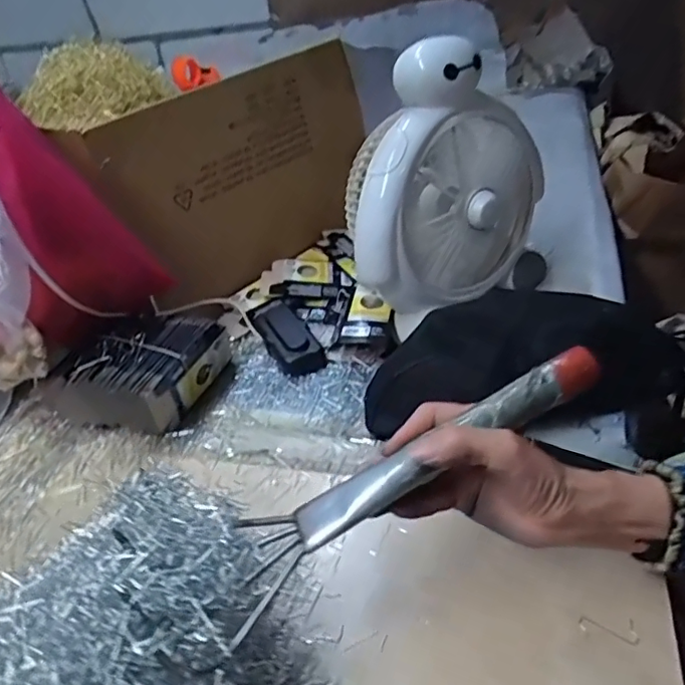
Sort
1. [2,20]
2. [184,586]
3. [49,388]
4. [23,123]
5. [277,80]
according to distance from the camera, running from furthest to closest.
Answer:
[2,20] > [277,80] > [49,388] > [23,123] > [184,586]

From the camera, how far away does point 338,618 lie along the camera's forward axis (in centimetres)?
40.9

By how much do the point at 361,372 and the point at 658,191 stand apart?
0.505 m

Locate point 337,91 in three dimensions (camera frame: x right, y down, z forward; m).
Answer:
(-0.006, -0.331, 0.760)

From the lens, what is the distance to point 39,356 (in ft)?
1.752

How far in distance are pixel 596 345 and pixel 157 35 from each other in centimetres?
187.3

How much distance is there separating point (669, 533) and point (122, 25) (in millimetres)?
2104

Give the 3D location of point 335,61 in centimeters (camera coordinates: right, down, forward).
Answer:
(-0.9, -36.6, 74.9)

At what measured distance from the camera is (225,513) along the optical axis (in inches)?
14.72

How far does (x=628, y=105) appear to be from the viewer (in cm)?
191.5

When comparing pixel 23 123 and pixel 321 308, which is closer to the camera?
pixel 23 123

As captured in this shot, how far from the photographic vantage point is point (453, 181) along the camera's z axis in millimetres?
653

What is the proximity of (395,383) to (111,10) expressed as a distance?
1.924m

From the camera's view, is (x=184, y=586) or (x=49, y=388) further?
(x=49, y=388)

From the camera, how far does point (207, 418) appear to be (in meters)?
0.574

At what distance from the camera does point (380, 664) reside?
38.6 cm

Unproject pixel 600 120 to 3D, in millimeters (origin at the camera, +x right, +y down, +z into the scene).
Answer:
(489, -422, 1091)

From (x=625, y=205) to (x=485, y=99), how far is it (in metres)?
0.402

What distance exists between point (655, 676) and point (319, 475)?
279mm

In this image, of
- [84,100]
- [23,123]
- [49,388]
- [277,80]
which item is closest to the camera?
[23,123]

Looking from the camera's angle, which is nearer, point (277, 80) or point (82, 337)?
point (82, 337)

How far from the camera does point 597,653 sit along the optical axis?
1.221 ft

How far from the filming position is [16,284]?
1.529 ft
